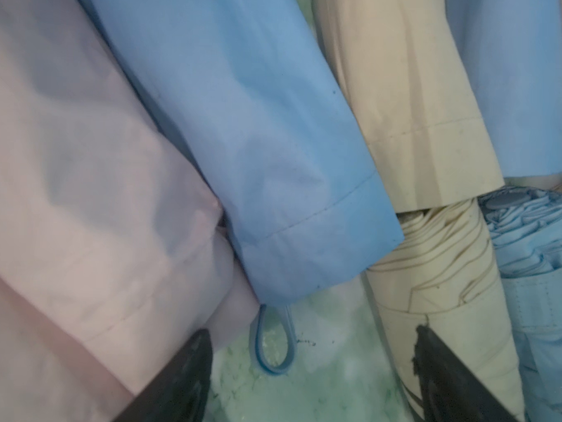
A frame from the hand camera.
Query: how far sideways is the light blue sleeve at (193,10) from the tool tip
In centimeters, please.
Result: 3.5 left
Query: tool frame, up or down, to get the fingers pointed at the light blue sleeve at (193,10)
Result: up
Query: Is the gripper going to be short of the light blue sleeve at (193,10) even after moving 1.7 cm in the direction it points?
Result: Yes.
